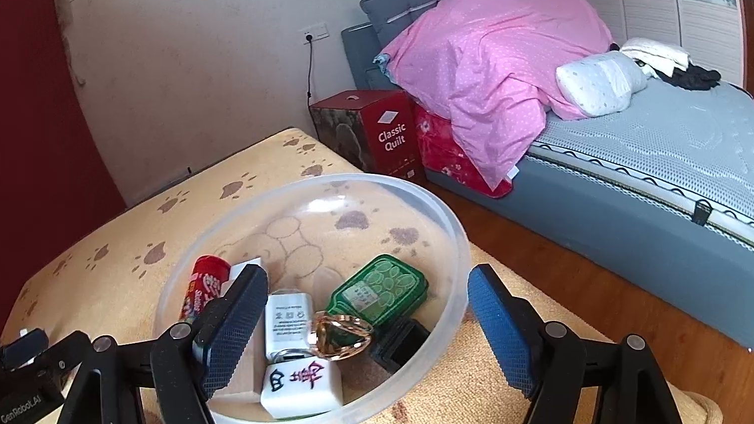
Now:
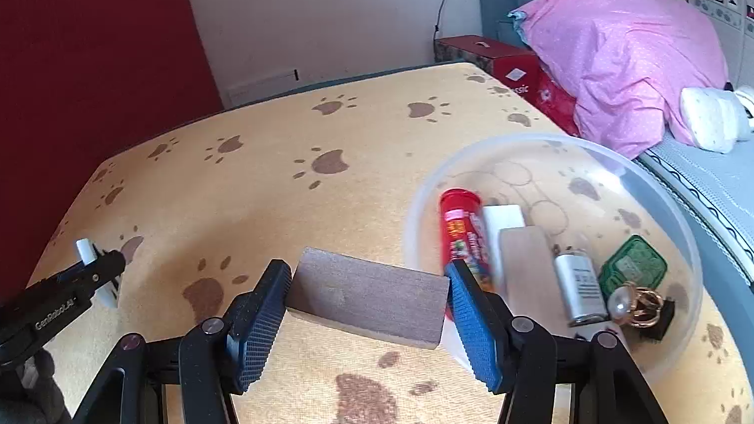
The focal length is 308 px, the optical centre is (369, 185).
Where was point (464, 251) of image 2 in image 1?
[187, 306]
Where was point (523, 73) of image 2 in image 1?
[395, 113]
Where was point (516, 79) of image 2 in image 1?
[389, 121]
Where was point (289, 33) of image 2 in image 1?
[175, 132]
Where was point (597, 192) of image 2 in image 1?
[368, 219]
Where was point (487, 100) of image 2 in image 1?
[290, 162]
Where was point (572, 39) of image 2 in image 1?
[433, 64]
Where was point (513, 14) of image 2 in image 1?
[376, 59]
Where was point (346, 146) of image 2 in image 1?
[168, 237]
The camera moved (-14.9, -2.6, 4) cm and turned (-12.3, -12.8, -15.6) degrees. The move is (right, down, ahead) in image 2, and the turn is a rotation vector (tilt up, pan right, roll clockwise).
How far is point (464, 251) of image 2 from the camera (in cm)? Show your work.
In image 1: (187, 306)
Lens distortion: too large to triangulate
Depth ≈ 16.8 cm
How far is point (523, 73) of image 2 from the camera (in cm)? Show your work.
In image 1: (395, 113)
Lens distortion: too large to triangulate
Depth ≈ 118.5 cm
